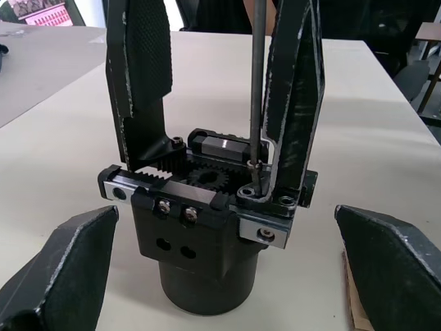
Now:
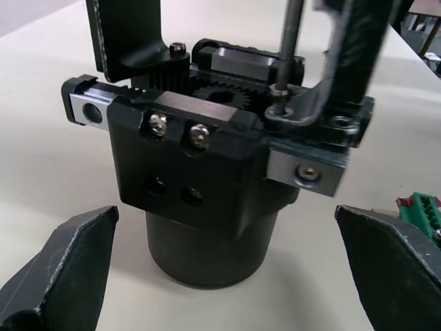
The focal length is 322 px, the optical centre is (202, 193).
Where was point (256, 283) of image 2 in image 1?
[244, 311]
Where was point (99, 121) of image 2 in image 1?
[124, 198]
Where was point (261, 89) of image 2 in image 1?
[237, 168]
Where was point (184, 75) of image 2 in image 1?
[182, 159]
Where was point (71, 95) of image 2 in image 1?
[105, 182]
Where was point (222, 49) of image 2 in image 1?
[209, 138]
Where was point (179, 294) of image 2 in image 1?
[184, 320]
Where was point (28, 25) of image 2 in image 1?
[62, 90]
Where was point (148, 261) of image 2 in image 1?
[161, 294]
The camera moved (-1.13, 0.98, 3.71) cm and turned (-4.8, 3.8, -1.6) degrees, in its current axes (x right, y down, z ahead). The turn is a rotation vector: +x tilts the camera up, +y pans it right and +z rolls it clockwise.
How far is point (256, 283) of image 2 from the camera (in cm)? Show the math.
Match in image 1: (244, 311)
Lens distortion: small
With the camera's turn undone = (244, 311) rotated by (4.8, -3.8, 1.6) degrees = (219, 281)
Parallax in x = 219 - 256 = -37 px
Pixels from centre = 219 - 202 = 17 px
Depth = (focal length * move right - pixels from centre * move ahead) / parallax = (322 * (-1.13) - 17 * 3.71) / (-37) = (-363.86 - 63.07) / (-37) = -426.93 / (-37) = 11.5 cm
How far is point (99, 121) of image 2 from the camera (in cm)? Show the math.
Match in image 1: (124, 198)
Lens distortion: small
With the camera's turn undone = (124, 198) rotated by (4.8, -3.8, 1.6) degrees = (101, 168)
Parallax in y = 168 - 121 = 47 px
Pixels from centre = 168 - 193 = -25 px
Depth = (focal length * move down - pixels from centre * move ahead) / parallax = (322 * 0.98 - (-25) * 3.71) / 47 = (315.56 - (-92.75)) / 47 = 408.31 / 47 = 8.7 cm
